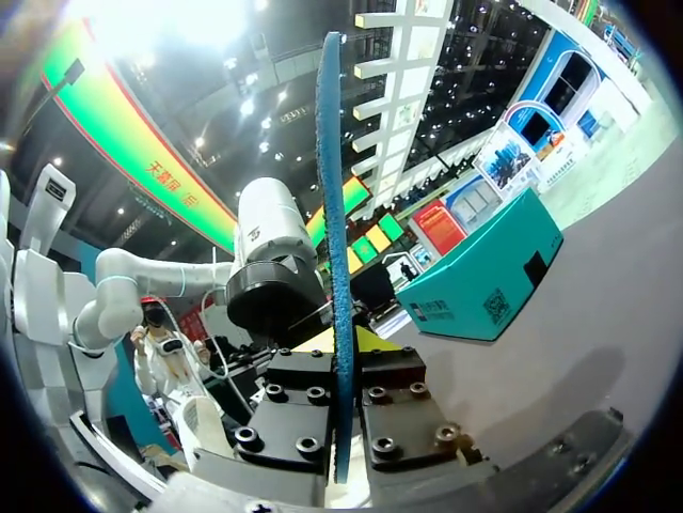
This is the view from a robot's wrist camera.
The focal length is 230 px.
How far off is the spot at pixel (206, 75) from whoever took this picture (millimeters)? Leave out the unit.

3028

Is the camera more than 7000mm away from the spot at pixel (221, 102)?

No

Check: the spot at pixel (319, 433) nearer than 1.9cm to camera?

No

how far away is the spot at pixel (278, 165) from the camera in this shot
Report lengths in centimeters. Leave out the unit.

627.6

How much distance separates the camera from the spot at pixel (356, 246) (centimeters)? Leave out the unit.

828.1

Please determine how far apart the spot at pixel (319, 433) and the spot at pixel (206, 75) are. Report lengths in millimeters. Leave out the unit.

5533

